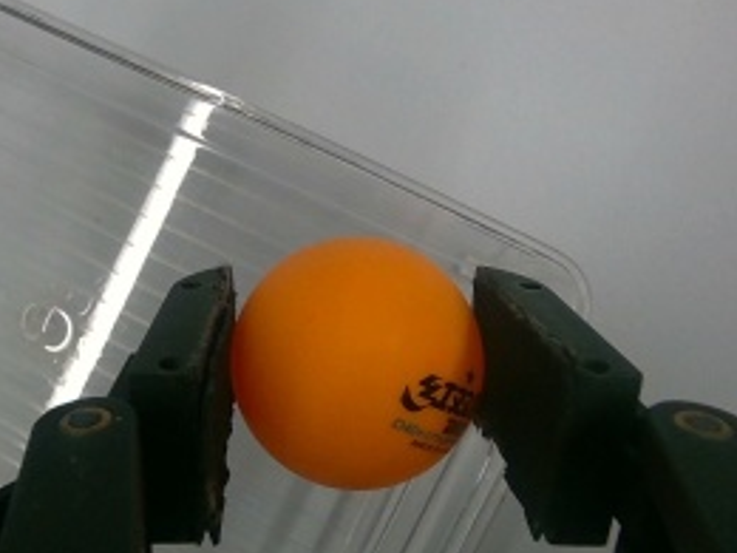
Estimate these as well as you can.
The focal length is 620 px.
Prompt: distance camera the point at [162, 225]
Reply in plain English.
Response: Maybe 19.5 centimetres.

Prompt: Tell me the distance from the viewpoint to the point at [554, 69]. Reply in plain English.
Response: The camera is 19.7 centimetres from the point at [554, 69].

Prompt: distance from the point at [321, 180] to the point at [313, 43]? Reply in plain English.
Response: 4.4 centimetres

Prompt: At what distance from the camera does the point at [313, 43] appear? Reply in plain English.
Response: Maybe 19.7 centimetres.

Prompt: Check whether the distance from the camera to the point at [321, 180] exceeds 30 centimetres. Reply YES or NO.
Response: NO

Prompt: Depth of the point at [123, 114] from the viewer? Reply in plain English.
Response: 19.6 centimetres, roughly.

